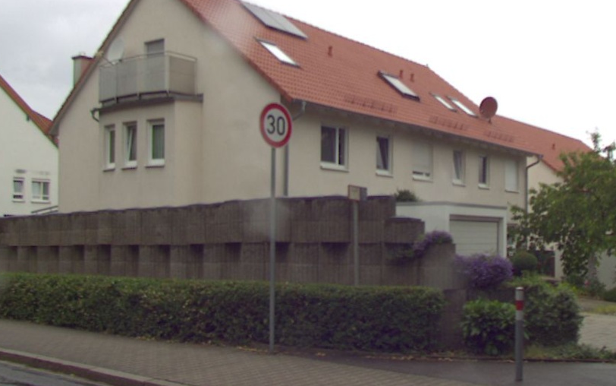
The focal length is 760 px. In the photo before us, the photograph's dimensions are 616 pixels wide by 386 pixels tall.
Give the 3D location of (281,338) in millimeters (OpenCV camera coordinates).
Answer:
(-349, 1890, 10059)

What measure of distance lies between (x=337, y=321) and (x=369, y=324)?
1.50 feet

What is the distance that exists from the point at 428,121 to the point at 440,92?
24.8 ft

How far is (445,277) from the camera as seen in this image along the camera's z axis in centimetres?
994

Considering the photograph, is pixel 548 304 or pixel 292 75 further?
pixel 292 75

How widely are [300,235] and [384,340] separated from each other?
221cm

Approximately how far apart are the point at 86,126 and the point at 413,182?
454 inches

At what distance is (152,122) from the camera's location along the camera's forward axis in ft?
74.4

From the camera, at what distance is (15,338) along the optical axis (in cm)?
1229

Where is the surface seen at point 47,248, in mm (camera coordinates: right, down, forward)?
(-5385, 1134, 15831)

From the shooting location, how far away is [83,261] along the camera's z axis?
1501cm

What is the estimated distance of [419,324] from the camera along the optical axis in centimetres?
927

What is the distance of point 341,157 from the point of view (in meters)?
24.6

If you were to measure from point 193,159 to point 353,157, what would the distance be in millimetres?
4912

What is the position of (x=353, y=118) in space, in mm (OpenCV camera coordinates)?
(1443, -2245, 23604)

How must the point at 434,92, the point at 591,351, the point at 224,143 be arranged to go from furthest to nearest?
1. the point at 434,92
2. the point at 224,143
3. the point at 591,351

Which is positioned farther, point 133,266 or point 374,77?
point 374,77

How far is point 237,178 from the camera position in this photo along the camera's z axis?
21.9 metres

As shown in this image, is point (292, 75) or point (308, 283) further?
point (292, 75)

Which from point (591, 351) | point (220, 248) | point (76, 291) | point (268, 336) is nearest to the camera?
point (591, 351)

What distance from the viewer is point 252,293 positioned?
10.3 metres

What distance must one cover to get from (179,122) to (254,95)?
245cm

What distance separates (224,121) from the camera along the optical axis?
22309 millimetres
